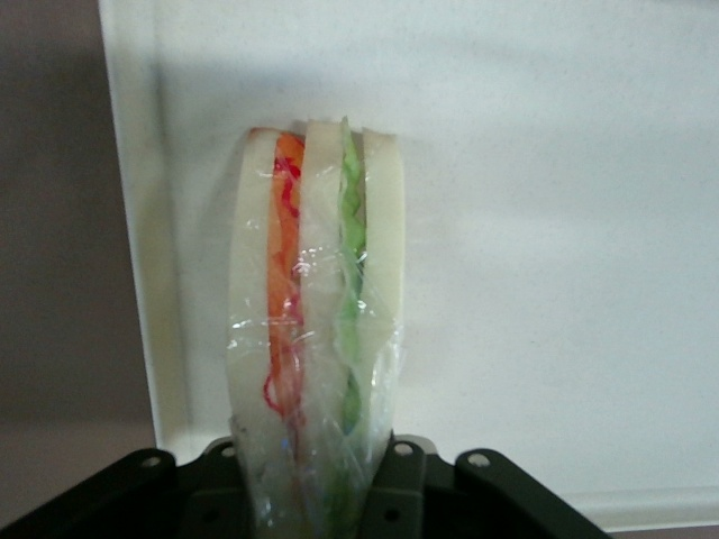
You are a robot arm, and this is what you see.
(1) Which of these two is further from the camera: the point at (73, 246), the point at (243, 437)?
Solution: The point at (73, 246).
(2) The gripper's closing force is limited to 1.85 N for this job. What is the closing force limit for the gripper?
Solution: The closing force limit is 1.85 N.
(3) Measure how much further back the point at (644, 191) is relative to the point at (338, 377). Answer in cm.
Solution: 7.0 cm.
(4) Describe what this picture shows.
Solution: A black gripper is at a sandwich in clear plastic wrap, with white bread and orange-red and green fillings, above a white tray.
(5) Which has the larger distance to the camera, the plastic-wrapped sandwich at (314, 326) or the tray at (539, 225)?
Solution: The tray.
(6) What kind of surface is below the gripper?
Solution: It is a plain white surface with a raised edge, like a tray.
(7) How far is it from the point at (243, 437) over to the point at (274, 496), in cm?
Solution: 1.5 cm.
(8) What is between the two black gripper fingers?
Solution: The wrapped sandwich is between the gripper fingers.
